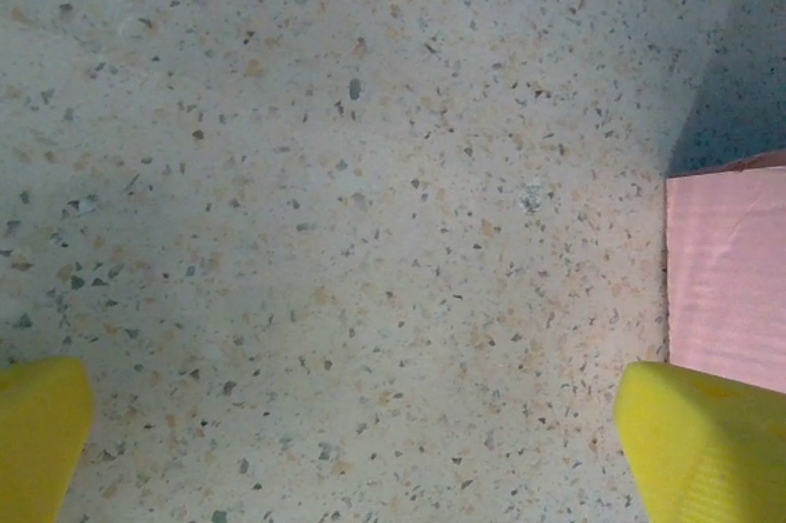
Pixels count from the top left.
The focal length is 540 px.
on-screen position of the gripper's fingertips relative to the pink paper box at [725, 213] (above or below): below
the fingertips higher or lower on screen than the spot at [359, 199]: lower
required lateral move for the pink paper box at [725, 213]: right
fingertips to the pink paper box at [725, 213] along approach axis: 7.8 cm
